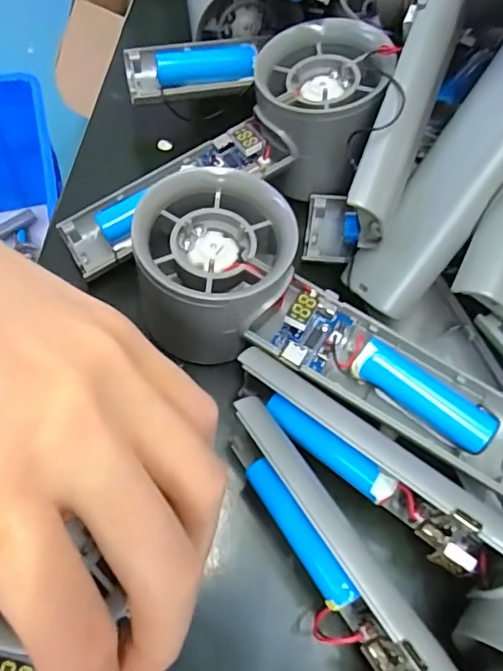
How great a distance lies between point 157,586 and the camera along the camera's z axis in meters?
0.110

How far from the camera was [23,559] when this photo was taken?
0.096 m

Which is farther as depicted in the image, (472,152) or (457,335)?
(457,335)

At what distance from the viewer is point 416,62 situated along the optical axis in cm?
19.7

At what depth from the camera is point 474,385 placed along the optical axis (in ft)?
0.623

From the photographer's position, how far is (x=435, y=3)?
198mm

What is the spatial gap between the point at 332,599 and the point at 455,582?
0.164ft

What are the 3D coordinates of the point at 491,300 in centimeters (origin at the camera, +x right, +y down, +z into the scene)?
(8.3, -1.2, 18.7)

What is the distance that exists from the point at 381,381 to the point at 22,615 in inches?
5.22

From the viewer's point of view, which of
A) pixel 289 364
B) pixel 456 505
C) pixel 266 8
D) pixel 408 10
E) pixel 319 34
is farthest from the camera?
pixel 266 8

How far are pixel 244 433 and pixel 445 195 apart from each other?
0.116 metres

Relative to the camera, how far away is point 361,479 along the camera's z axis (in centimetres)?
17.4

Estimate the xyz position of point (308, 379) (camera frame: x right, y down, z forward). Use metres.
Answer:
(0.019, 0.016, 0.183)

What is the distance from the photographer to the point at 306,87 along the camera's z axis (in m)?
0.229

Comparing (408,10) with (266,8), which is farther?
(266,8)

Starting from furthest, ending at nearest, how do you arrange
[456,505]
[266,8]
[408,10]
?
[266,8] → [408,10] → [456,505]

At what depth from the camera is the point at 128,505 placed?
10.9 cm

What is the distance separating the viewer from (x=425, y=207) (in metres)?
0.200

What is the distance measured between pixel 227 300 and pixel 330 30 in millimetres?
147

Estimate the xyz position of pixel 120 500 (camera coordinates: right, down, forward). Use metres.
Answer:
(-0.029, 0.036, 0.109)

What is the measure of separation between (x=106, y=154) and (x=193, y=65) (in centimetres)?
8.4

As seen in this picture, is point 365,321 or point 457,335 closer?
point 365,321
